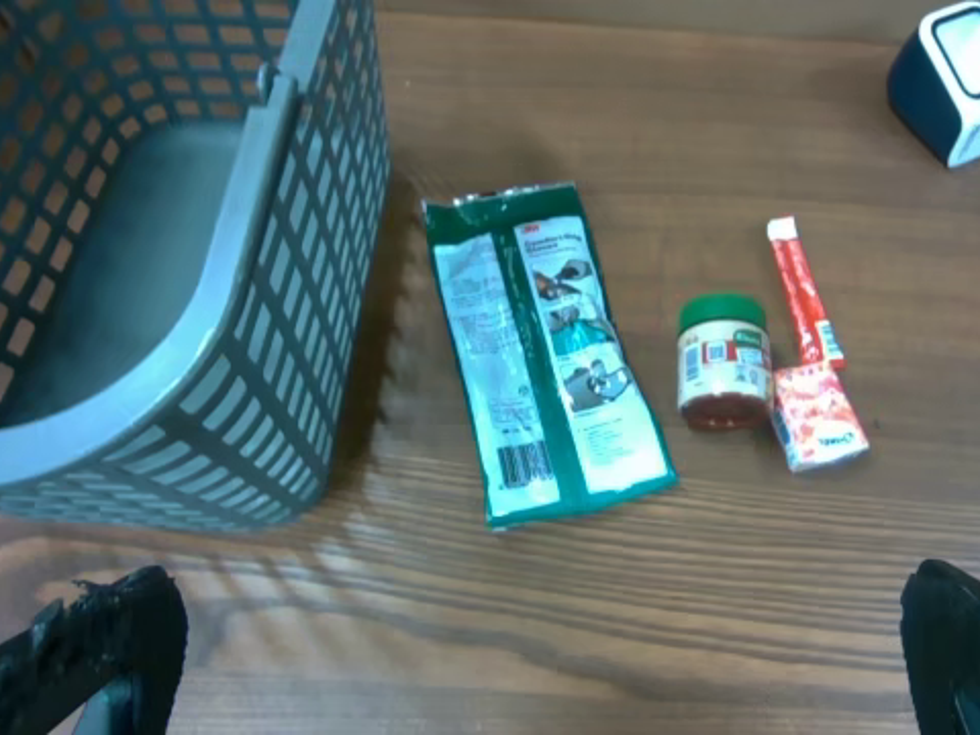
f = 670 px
If the end effector travels 62 cm straight along where it's pointed, does it stop short of the teal packet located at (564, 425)?
(1) Yes
(2) No
2
